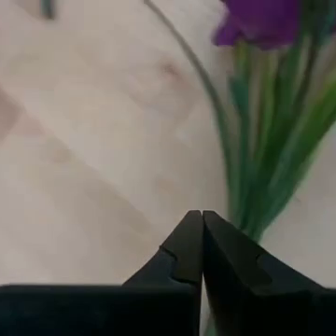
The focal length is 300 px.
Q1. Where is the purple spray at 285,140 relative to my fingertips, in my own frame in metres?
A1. 0.046 m right, 0.016 m up and 0.052 m forward.

